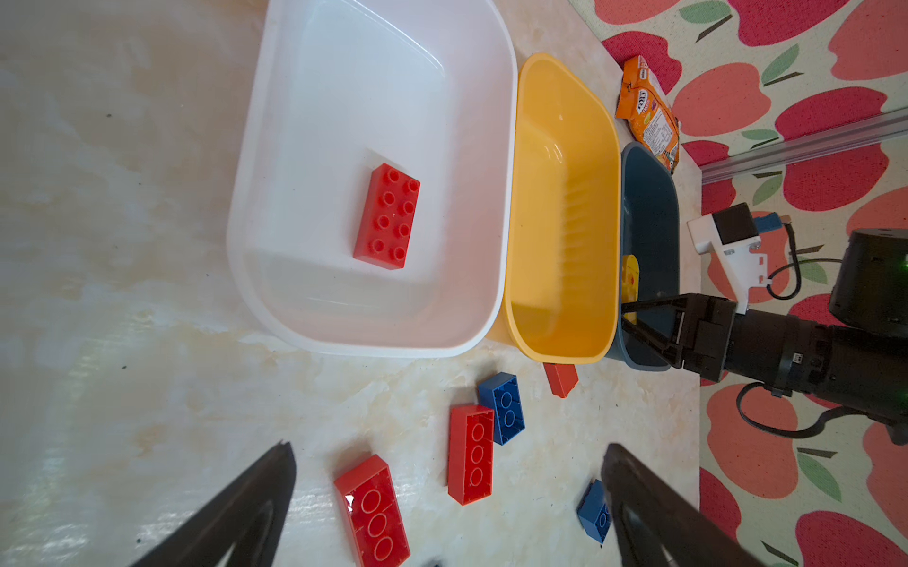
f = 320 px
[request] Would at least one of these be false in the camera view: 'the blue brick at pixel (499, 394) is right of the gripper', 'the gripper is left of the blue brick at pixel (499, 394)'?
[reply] no
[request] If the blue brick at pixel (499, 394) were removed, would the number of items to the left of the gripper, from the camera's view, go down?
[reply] no
